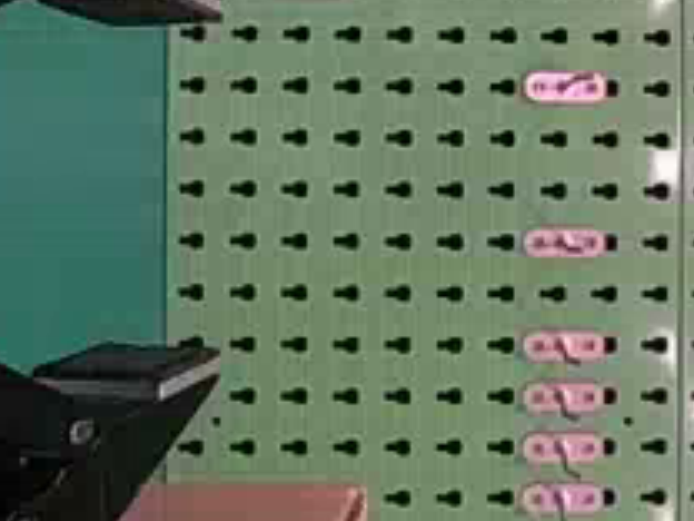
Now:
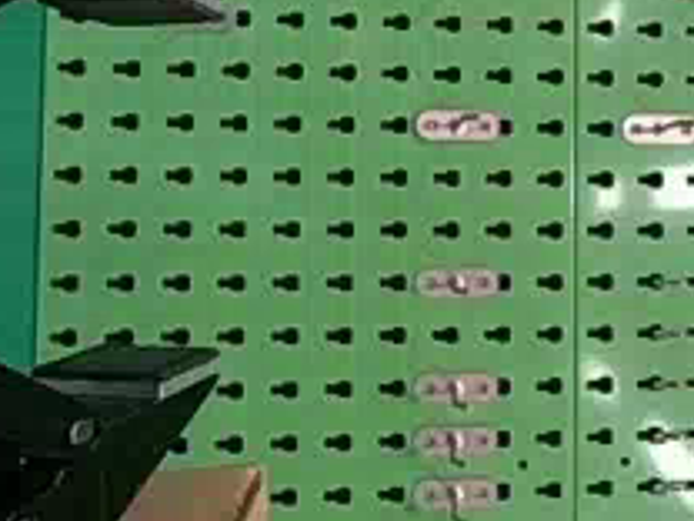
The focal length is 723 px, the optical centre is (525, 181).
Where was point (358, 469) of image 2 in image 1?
[469, 422]
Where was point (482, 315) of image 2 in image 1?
[589, 275]
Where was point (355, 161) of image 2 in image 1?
[464, 123]
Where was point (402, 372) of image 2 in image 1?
[510, 329]
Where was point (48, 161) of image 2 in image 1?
[173, 124]
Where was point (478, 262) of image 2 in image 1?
[585, 222]
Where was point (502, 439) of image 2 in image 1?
[608, 395]
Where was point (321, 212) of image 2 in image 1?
[432, 172]
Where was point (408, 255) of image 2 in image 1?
[516, 215]
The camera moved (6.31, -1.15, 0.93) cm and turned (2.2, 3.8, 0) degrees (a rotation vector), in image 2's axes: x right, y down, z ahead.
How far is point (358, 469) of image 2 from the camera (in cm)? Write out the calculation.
Same point in image 1: (469, 422)
Lens distortion: small
Without the rotation = (469, 422) rotated by (-2.2, -3.8, 0) degrees = (419, 455)
Parallax in x = 419 - 358 = 61 px
Pixels from centre = 419 - 525 = -106 px
Depth = (focal length * move right - pixels from centre * move ahead) / parallax = (723 * 6.31 - (-106) * 0.93) / 61 = (4562.13 - (-98.58)) / 61 = 4660.71 / 61 = 76.4 cm
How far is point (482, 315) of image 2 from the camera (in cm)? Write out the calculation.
Same point in image 1: (589, 275)
Lens distortion: small
Without the rotation = (589, 275) rotated by (-2.2, -3.8, 0) degrees = (541, 303)
Parallax in x = 541 - 482 = 59 px
Pixels from centre = 541 - 525 = 16 px
Depth = (focal length * move right - pixels from centre * move ahead) / parallax = (723 * 6.31 - 16 * 0.93) / 59 = (4562.13 - 14.88) / 59 = 4547.25 / 59 = 77.1 cm
